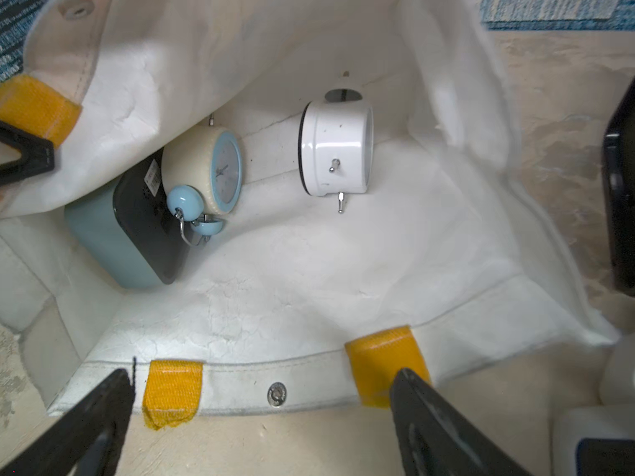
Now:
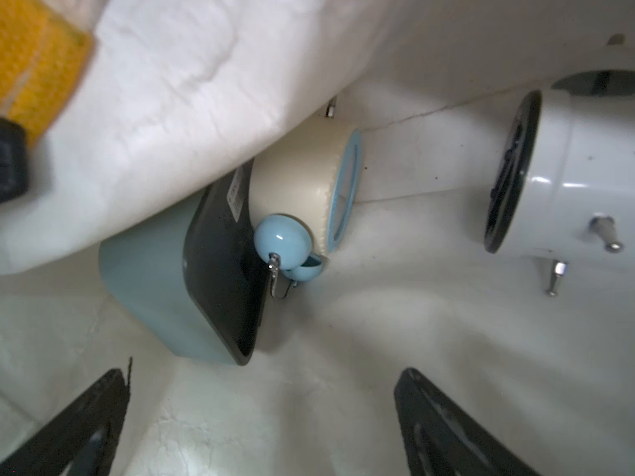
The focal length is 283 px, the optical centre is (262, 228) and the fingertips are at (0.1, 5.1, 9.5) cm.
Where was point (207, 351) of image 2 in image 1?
[143, 278]
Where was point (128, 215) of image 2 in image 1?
[96, 179]
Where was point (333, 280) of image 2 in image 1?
[230, 231]
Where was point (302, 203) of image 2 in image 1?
[194, 177]
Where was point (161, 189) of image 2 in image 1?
[111, 164]
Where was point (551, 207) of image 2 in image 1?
[316, 158]
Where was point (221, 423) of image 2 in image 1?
[152, 316]
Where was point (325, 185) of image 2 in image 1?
[206, 164]
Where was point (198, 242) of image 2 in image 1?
[123, 200]
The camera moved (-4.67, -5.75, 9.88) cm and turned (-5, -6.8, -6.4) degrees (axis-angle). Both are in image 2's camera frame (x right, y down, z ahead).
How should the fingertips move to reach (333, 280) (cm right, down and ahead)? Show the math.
In image 1: (230, 231)
Lens distortion: small
Without the rotation = (230, 231) rotated by (5, 6.8, 6.4) degrees = (265, 205)
Disparity in y = 205 - 280 = -75 px
Pixels from centre = 205 - 228 = -23 px
Depth = (focal length · move down - pixels from centre · move ahead) / disparity = (283 · (-5.75) - (-23) · 9.88) / (-75) = (-1627.25 - (-227.24)) / (-75) = -1400.01 / (-75) = 18.7 cm
Right of the camera ≈ 4.7 cm
Down from the camera ≈ 3.2 cm
Offset = (right, down, depth) - fingertips = (4.7, 3.2, 18.7) - (0.1, 5.1, 9.5) = (4.6, -1.9, 9.2) cm
Between the fingers? no
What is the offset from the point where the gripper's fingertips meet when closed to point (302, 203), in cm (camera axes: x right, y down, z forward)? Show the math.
In image 1: (194, 177)
Lens distortion: small
Without the rotation = (194, 177) rotated by (5, 6.8, 6.4) degrees = (235, 147)
Disparity in x = 235 - 302 = -67 px
Pixels from centre = 235 - 262 = -27 px
Depth = (focal length · move right - pixels from centre · move ahead) / disparity = (283 · (-4.67) - (-27) · 9.88) / (-67) = (-1321.61 - (-266.76)) / (-67) = -1054.85 / (-67) = 15.7 cm
Right of the camera = (x - centre x) · depth / focal length = (302 - 262) · 15.7 / 283 = 2.2 cm
Down from the camera = (y - centre y) · depth / focal length = (203 - 228) · 15.7 / 283 = -1.4 cm
Offset = (right, down, depth) - fingertips = (2.2, -1.4, 15.7) - (0.1, 5.1, 9.5) = (2.1, -6.5, 6.2) cm
Between the fingers? no
